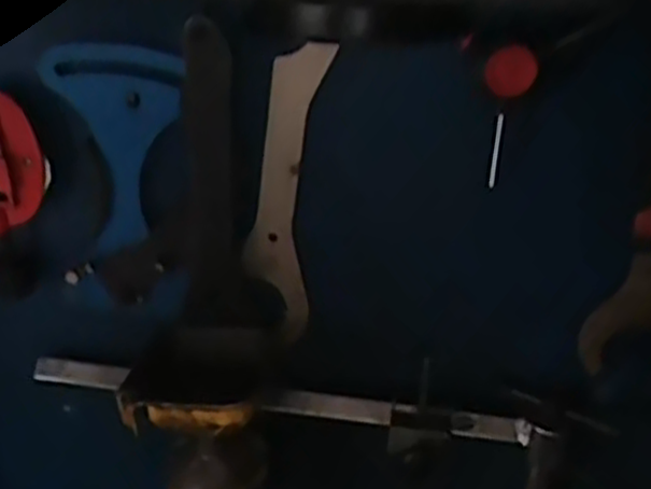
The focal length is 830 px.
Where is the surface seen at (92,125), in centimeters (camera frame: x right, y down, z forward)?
(-15.6, -8.0, 56.0)

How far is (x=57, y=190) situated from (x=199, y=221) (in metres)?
0.11

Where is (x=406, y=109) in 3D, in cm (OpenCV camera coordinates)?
(5.1, -8.6, 52.6)

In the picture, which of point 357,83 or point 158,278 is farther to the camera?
point 158,278

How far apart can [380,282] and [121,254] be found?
183 millimetres

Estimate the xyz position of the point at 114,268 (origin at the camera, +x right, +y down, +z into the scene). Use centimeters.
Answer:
(-14.9, 1.7, 58.9)

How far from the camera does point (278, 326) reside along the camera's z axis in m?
0.60

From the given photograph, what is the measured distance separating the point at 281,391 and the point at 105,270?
0.15 metres

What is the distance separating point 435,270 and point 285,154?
12.9 centimetres

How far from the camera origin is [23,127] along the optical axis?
550 mm

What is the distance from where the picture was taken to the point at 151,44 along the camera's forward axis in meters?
0.52

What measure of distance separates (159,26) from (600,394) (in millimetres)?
389

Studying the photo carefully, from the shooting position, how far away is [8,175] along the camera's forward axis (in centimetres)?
56.3

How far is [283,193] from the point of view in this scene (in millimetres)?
570

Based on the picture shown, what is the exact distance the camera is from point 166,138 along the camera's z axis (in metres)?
0.55

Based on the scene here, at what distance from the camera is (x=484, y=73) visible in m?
0.50

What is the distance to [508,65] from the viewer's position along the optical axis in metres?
0.49

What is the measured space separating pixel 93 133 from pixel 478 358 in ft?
1.01

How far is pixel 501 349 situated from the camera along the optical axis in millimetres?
588

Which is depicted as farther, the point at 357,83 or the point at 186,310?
the point at 186,310
